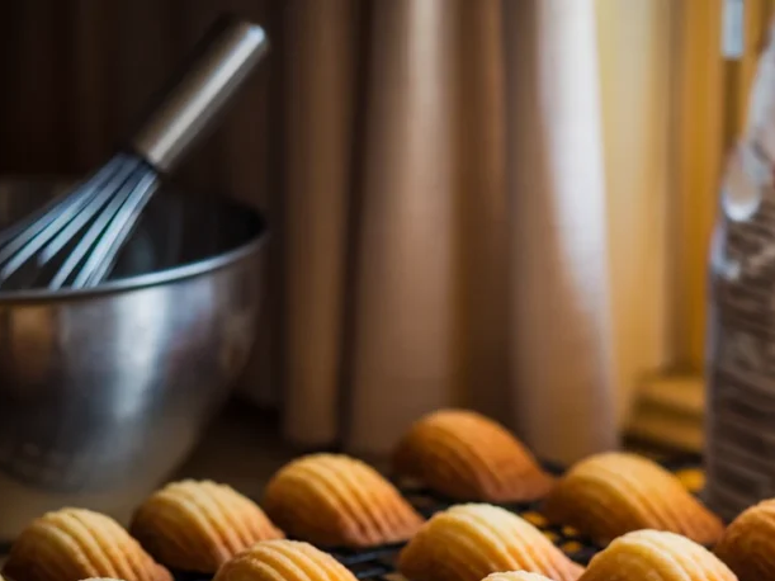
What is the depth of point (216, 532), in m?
1.113
